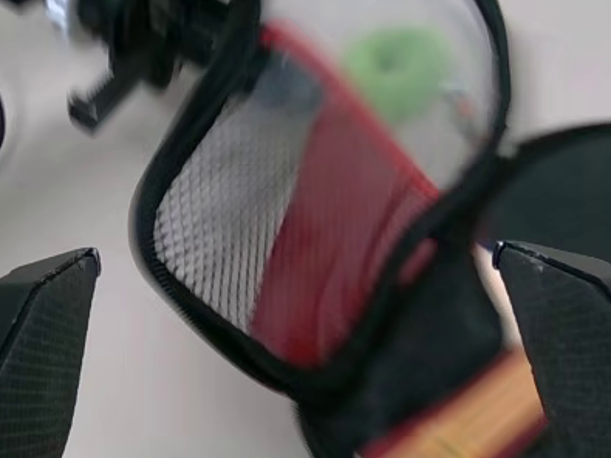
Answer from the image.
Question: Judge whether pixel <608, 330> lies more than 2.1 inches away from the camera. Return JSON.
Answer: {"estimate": true}

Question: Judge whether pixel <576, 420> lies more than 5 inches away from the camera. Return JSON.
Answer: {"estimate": false}

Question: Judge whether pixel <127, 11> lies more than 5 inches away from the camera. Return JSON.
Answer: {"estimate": true}

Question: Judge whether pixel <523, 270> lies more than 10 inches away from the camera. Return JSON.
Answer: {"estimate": false}

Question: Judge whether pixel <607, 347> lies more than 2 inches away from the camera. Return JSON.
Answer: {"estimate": true}

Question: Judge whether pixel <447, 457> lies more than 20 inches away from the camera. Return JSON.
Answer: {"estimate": false}

